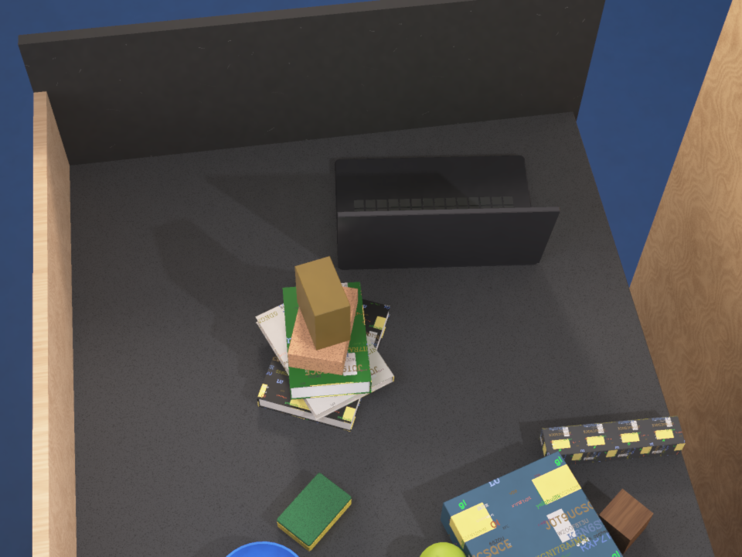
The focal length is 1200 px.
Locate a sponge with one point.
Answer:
(314, 511)

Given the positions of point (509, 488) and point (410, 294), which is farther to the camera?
point (410, 294)

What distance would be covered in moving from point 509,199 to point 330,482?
585 mm

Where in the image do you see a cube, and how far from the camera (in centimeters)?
(624, 520), 164.4 centimeters

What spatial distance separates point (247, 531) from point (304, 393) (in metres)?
0.211

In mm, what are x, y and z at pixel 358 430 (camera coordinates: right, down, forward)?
(-19, 223, 1771)

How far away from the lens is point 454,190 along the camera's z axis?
200.1 cm

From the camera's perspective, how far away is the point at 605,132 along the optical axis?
3097 mm

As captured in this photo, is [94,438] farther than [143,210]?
No

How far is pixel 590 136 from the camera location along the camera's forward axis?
121.63 inches

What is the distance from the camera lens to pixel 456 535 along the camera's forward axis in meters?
1.642

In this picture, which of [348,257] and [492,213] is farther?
[348,257]

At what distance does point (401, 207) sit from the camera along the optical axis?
1980 millimetres

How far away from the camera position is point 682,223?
231.6cm

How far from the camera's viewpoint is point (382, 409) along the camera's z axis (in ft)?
5.873

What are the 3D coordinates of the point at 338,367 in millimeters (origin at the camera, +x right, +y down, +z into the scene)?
(-47, 126, 1712)

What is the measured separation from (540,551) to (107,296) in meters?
0.777

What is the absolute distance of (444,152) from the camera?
6.761 ft

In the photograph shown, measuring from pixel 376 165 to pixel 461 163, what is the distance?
144 millimetres
